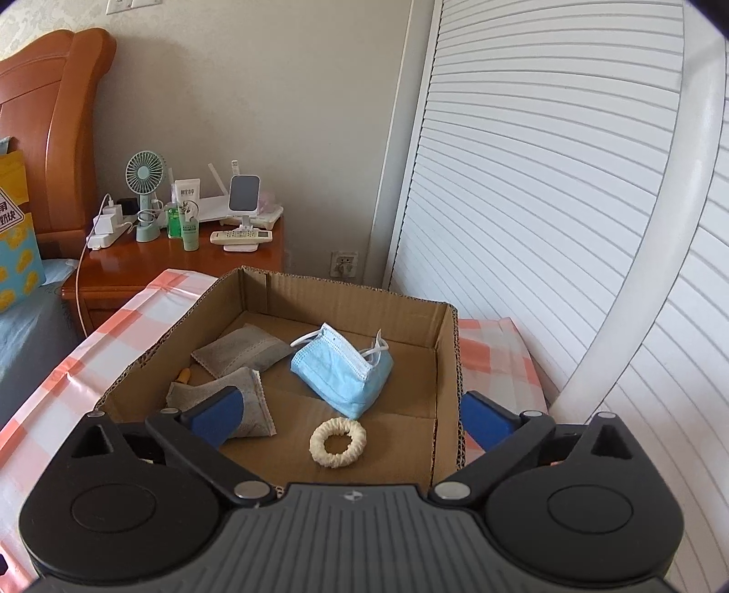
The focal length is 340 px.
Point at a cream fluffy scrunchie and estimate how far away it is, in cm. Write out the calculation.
Location: (353, 429)
Endpoints: (310, 442), (366, 442)
Span in the image = 366 - 310 = 56 px
Physical span ≈ 4.4 cm
Distance from the camera = focal length · physical span / span in the image = 340 · 4.4 / 56 = 26.7 cm
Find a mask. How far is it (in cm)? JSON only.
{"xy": [347, 377], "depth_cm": 27.9}
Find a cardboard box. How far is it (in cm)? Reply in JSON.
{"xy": [413, 429], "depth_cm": 28.3}
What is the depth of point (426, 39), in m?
0.677
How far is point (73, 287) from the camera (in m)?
0.507
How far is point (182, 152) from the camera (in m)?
0.770
